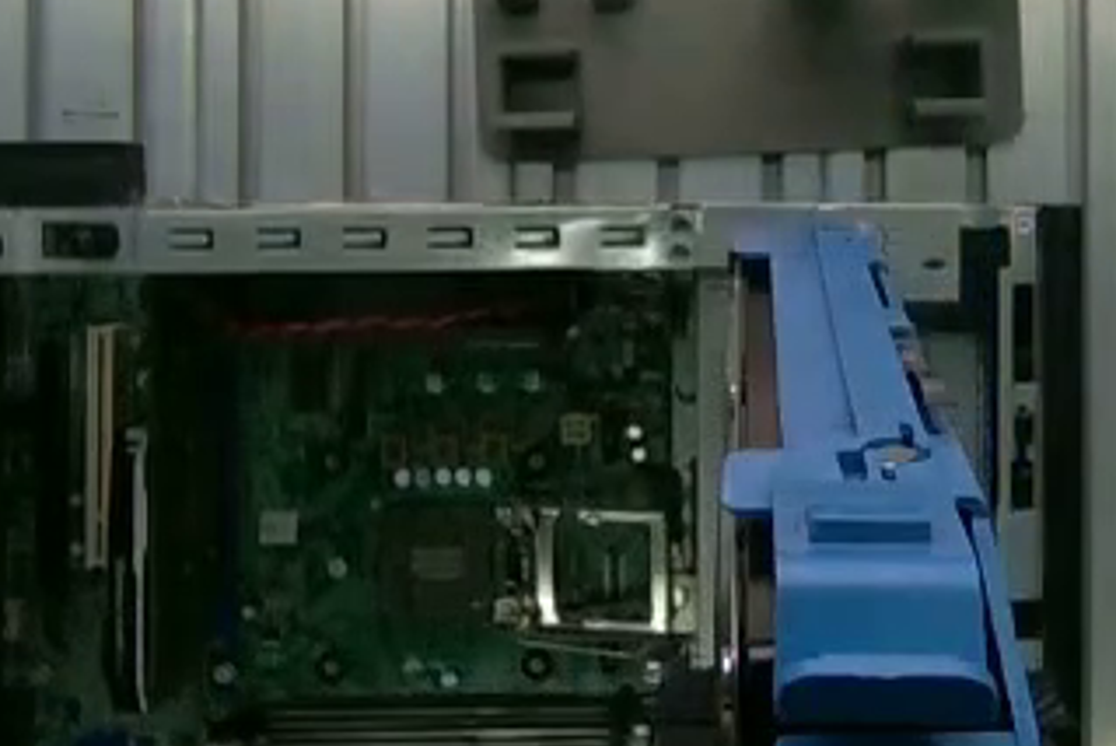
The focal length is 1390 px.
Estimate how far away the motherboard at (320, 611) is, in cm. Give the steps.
Physical size ≈ 25.0 cm
Endpoints: (3, 615), (689, 608)
Apparent size = √((689 - 3)² + (615 - 608)²) = 686 px
Distance from the camera = focal length × physical size / apparent size = 1390 × 25.0 / 686 = 50.7 cm
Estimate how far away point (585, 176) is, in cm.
53.0
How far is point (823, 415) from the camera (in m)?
0.160
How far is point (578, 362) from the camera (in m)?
0.513
